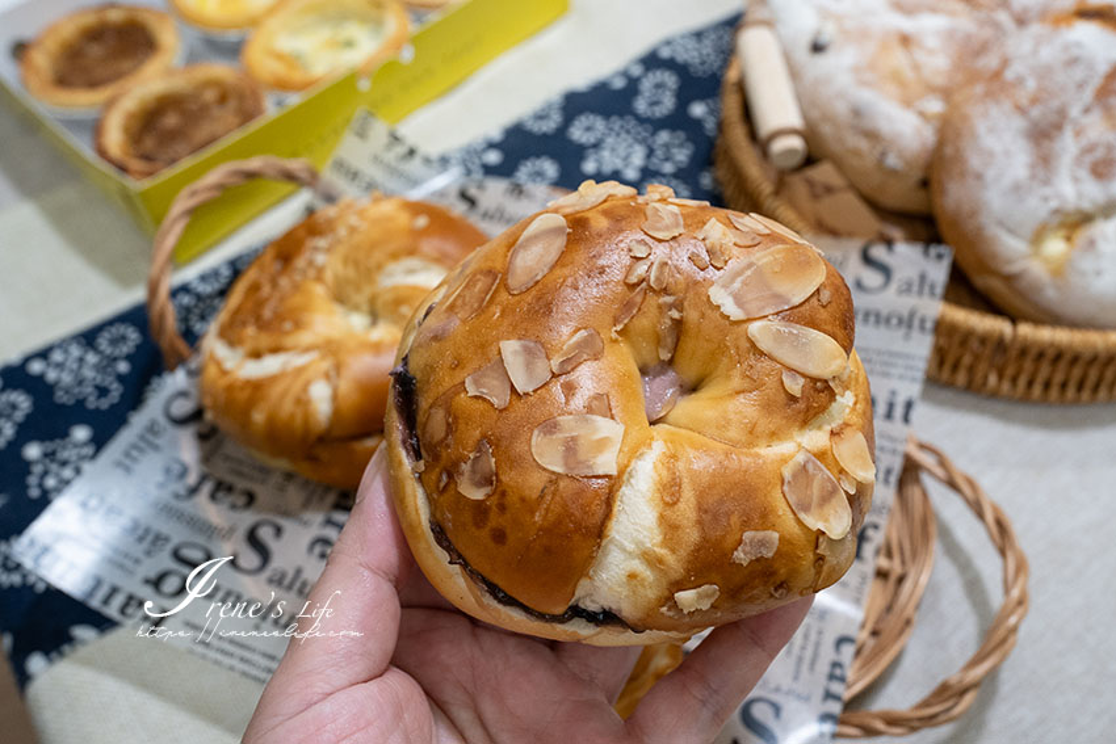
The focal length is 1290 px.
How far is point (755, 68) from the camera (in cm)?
44.9
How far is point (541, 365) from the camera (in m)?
0.280
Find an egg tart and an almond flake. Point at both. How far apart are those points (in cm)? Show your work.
Egg tart: pixel (175, 117), depth ≈ 52.0 cm
Almond flake: pixel (768, 282), depth ≈ 28.9 cm
Gap across the image ≈ 21.8 cm
Depth gap = 52.0 - 28.9 = 23.1 cm
Total distance = sqrt(gap across the image^2 + depth gap^2) = sqrt(21.8^2 + 23.1^2) = 31.8 cm
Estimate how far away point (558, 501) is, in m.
0.273
